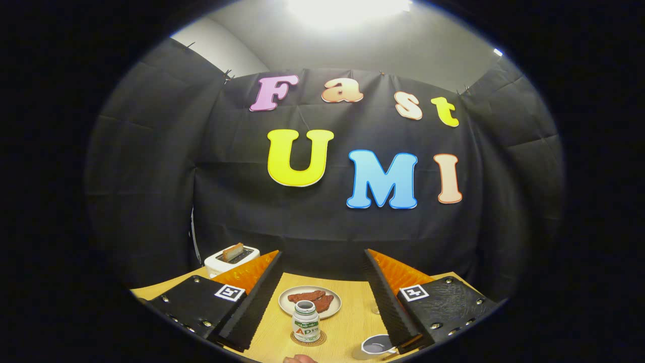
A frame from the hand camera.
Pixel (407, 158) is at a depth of 72 cm.
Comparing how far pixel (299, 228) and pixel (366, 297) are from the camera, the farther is pixel (299, 228).
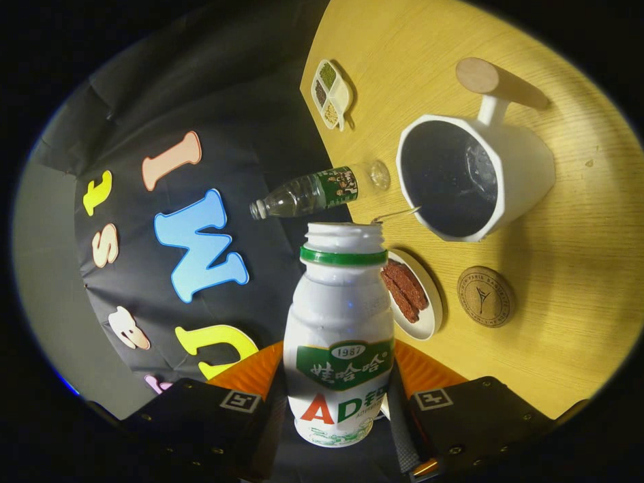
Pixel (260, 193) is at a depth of 64 cm.
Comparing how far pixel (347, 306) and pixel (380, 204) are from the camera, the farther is pixel (380, 204).
